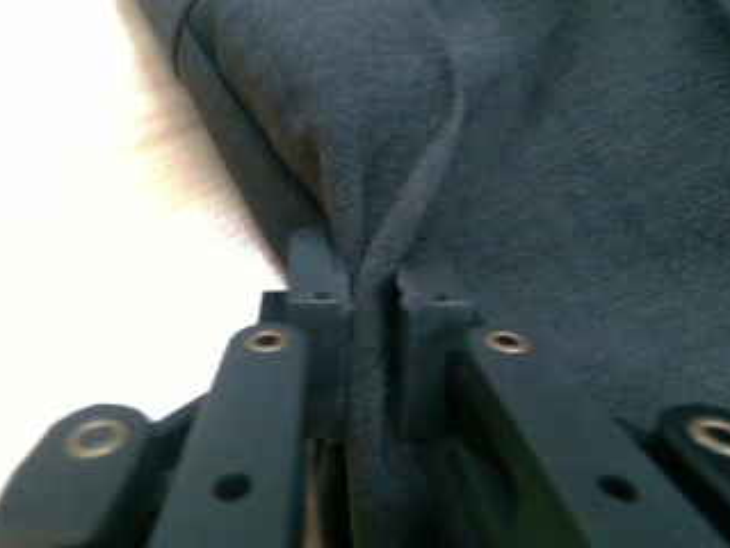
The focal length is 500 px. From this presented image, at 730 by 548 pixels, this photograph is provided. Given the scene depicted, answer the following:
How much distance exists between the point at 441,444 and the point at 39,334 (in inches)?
3.48

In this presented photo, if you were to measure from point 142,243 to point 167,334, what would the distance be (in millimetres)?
24

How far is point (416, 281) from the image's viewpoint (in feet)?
0.29

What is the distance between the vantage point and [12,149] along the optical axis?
0.12m

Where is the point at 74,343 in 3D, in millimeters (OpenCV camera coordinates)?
(-65, 15, 105)

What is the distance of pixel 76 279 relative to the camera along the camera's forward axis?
11.0cm

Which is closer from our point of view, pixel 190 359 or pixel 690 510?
pixel 690 510

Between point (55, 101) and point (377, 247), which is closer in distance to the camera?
point (377, 247)

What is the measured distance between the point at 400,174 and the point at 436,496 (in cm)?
6.3

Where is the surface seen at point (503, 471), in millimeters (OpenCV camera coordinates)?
(18, 27, 68)

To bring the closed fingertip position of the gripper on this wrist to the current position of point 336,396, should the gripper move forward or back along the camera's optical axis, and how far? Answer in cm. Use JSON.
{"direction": "back", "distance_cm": 3.0}

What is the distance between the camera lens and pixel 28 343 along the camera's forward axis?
0.10 metres

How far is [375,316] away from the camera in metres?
0.09

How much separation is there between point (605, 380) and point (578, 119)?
0.250 ft

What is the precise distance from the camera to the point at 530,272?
12.4 centimetres

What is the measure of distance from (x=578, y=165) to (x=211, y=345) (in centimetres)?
10.9

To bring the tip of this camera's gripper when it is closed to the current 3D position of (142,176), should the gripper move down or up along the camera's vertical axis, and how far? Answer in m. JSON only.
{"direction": "up", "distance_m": 0.027}

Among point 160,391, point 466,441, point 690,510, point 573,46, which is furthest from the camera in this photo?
point 573,46

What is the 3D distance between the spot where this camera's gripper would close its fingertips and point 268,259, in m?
0.02

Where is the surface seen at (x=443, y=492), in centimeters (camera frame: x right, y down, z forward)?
(1.3, 3.8, 8.6)

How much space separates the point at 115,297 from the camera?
11.0 centimetres

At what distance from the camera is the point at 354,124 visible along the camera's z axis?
0.337 ft

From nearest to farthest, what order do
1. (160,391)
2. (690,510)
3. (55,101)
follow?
(690,510), (160,391), (55,101)

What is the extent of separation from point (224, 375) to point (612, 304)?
0.10m

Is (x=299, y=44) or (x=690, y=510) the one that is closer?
(x=690, y=510)

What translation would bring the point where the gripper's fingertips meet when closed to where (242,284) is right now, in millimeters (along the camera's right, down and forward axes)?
(-30, 0, 5)

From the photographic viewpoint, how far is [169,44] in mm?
124
